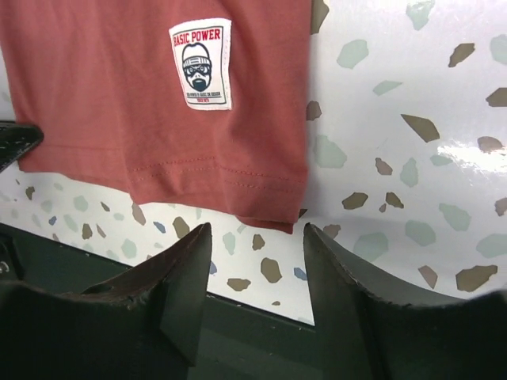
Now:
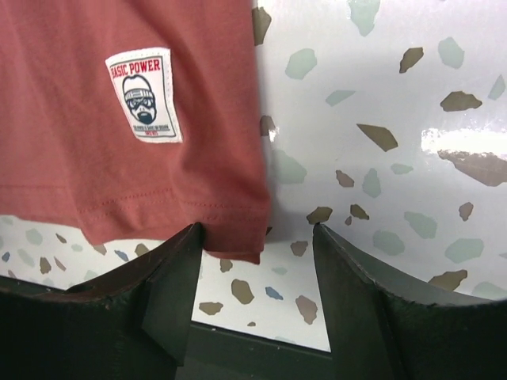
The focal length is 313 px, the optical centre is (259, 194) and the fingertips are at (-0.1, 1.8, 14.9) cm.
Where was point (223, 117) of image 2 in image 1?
[274, 89]
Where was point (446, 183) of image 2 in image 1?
[484, 177]
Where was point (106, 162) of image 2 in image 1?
[157, 127]
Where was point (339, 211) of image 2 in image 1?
[374, 198]
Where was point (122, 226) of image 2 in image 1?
[165, 188]
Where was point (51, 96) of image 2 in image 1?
[117, 60]
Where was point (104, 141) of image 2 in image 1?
[158, 106]
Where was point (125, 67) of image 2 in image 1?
[187, 36]
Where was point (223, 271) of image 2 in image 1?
[255, 248]
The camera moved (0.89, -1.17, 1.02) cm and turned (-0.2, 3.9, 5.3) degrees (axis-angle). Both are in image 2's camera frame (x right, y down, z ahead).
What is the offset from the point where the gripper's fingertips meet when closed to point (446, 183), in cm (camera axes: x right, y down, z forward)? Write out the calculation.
Same point in image 1: (484, 177)
Lens distortion: small
Without the rotation = (484, 177) rotated by (0.2, -3.9, -5.3) degrees = (451, 158)
Disparity in y = 158 - 183 = -25 px
Pixels from centre = 158 - 194 = -36 px
Depth = (focal length * move down - pixels from centre * move ahead) / disparity = (313 * (-1.17) - (-36) * 1.02) / (-25) = (-366.21 - (-36.72)) / (-25) = -329.49 / (-25) = 13.2 cm
Right of the camera = (x - centre x) * depth / focal length = (446 - 259) * 13.2 / 313 = 7.9 cm
Down from the camera = (y - centre y) * depth / focal length = (183 - 194) * 13.2 / 313 = -0.5 cm
From the fingertips = (right, down, depth) - fingertips = (7.9, -0.5, 13.2) - (-0.1, 1.8, 14.9) = (8.0, -2.3, -1.7) cm
Would the fingertips close on that exact spot? no
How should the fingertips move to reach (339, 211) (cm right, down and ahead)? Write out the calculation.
Same point in image 1: (374, 198)
Lens distortion: small
Without the rotation = (374, 198) rotated by (0.2, -3.9, -5.3) degrees = (350, 187)
Disparity in y = 187 - 211 = -24 px
Pixels from centre = 187 - 194 = -7 px
Depth = (focal length * move down - pixels from centre * move ahead) / disparity = (313 * (-1.17) - (-7) * 1.02) / (-24) = (-366.21 - (-7.14)) / (-24) = -359.07 / (-24) = 15.0 cm
Right of the camera = (x - centre x) * depth / focal length = (339 - 259) * 15.0 / 313 = 3.8 cm
Down from the camera = (y - centre y) * depth / focal length = (211 - 194) * 15.0 / 313 = 0.8 cm
From the fingertips = (right, down, depth) - fingertips = (3.8, 0.8, 15.0) - (-0.1, 1.8, 14.9) = (3.9, -1.0, 0.1) cm
Would the fingertips close on that exact spot? maybe
